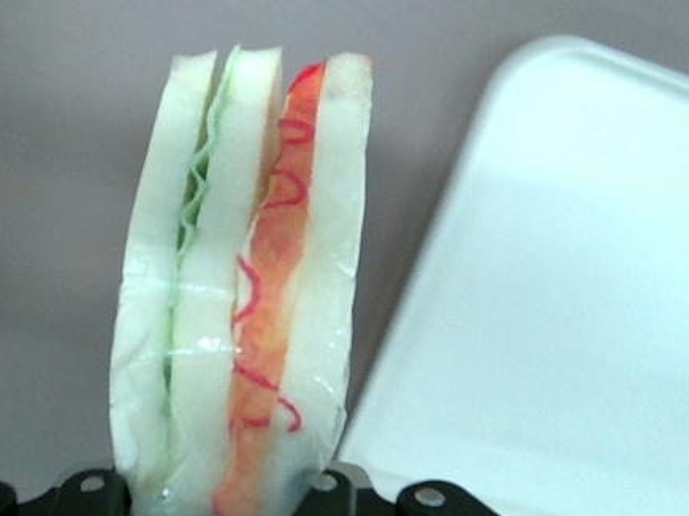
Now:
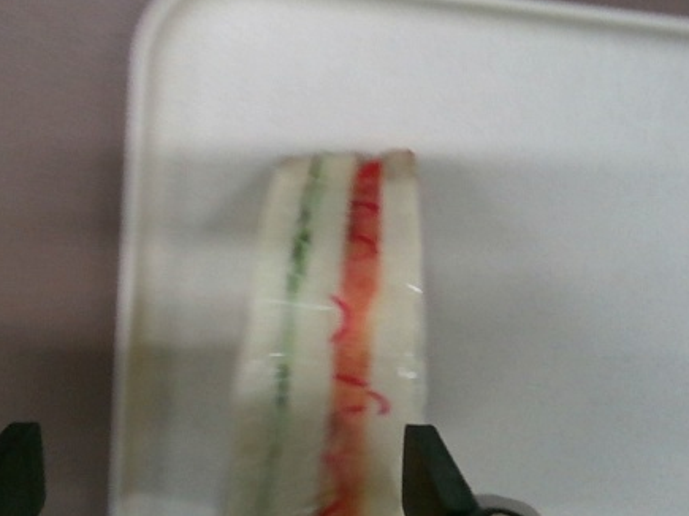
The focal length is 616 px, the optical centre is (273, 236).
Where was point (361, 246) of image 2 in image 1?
moved
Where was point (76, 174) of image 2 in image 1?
[404, 156]
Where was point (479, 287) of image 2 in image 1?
[659, 291]
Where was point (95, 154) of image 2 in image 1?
[423, 144]
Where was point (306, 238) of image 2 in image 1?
moved
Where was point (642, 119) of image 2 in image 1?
out of view
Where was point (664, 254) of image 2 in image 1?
out of view
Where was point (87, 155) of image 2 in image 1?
[417, 144]
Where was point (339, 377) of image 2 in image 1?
moved
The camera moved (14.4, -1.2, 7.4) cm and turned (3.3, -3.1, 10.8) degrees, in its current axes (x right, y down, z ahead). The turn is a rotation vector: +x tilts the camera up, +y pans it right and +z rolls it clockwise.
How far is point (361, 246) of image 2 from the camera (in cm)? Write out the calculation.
Match in image 1: it moved, so can't triangulate
Estimated depth ≈ 18.4 cm
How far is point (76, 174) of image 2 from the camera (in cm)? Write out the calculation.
Match in image 1: (404, 156)
Lens distortion: small
Corrected for the turn = (404, 156) rotated by (-3.3, 3.1, -10.8) degrees = (424, 165)
Disparity in x = 424 − 76 = 348 px
Pixels from centre = 424 − 273 = 151 px
Depth = (focal length × move right − pixels from centre × move ahead) ÷ disparity = (616 × 14.4 − 151 × 7.4) ÷ 348 = (8870.4 − 1117.4) ÷ 348 = 7753 ÷ 348 = 22.3 cm
